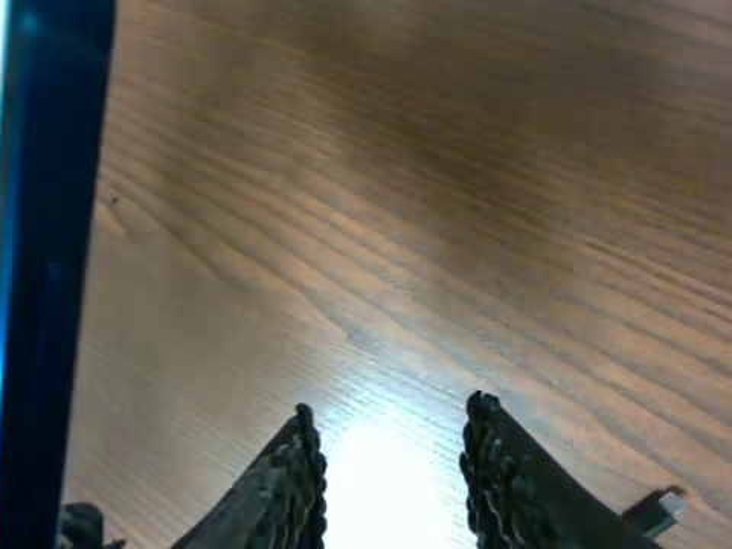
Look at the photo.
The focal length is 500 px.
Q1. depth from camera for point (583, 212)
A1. 0.229 meters.

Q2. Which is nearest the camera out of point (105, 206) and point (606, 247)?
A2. Point (606, 247).

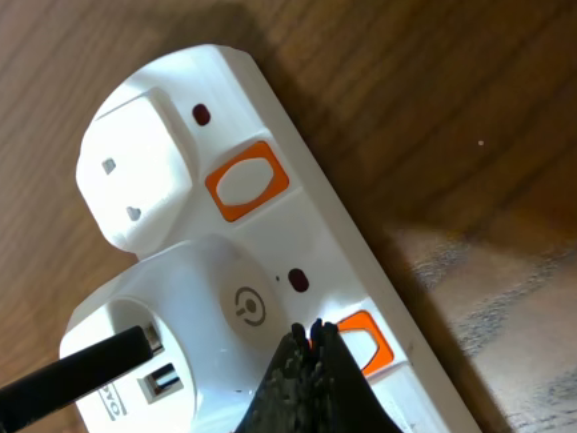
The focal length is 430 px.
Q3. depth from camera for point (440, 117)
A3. 0.120 meters.

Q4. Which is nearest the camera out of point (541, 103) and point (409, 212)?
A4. Point (541, 103).

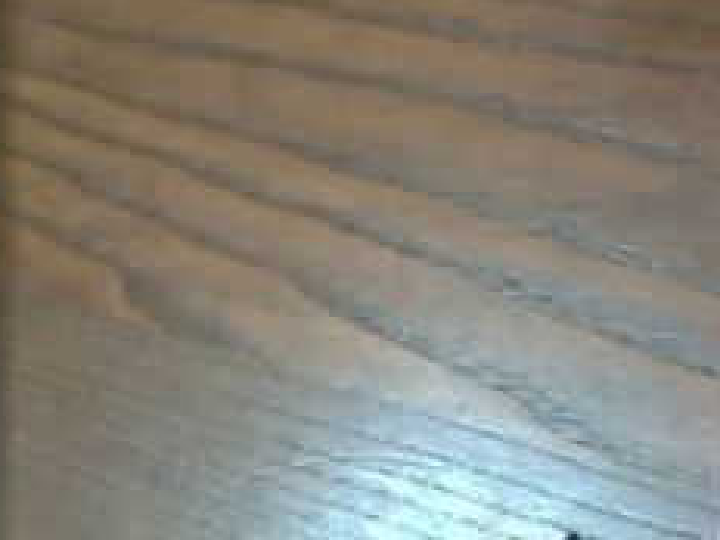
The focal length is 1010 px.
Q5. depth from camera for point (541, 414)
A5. 0.199 meters.

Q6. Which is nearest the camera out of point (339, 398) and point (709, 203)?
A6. Point (709, 203).

